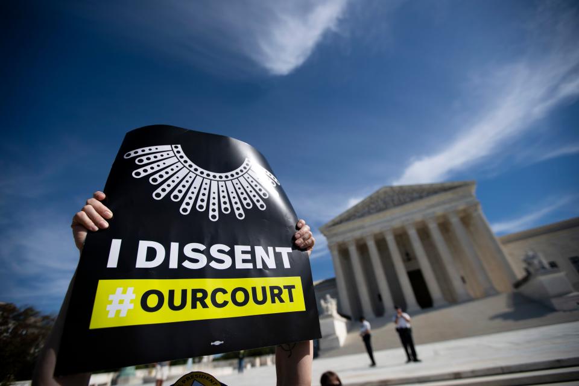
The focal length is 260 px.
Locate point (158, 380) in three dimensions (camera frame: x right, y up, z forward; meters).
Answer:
(-4.42, -6.35, 8.72)

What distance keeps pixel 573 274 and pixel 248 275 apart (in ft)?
130

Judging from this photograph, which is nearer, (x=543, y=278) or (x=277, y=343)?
(x=277, y=343)

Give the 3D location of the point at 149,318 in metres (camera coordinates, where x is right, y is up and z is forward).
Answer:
(-0.66, -0.60, 1.22)

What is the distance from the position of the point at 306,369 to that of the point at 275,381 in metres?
8.42

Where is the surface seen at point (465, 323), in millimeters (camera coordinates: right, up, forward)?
(10634, -7898, 15562)

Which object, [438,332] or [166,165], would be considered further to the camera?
[438,332]

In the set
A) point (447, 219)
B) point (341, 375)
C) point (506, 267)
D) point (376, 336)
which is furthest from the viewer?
point (447, 219)

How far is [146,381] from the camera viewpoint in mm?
15062

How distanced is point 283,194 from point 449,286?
106 feet

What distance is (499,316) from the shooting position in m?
15.4

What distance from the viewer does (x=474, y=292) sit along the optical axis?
27.0 metres

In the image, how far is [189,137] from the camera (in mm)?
1836

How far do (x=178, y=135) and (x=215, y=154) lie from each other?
28cm

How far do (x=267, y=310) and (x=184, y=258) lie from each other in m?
0.56

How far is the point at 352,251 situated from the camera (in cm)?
2797

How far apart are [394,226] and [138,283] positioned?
1121 inches

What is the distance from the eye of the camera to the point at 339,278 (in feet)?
90.6

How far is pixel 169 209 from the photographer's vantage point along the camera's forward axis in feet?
5.00

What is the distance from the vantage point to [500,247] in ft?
75.3

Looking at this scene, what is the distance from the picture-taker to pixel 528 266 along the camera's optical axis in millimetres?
18156

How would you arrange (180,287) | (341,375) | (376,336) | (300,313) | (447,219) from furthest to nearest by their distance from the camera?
(447,219)
(376,336)
(341,375)
(300,313)
(180,287)
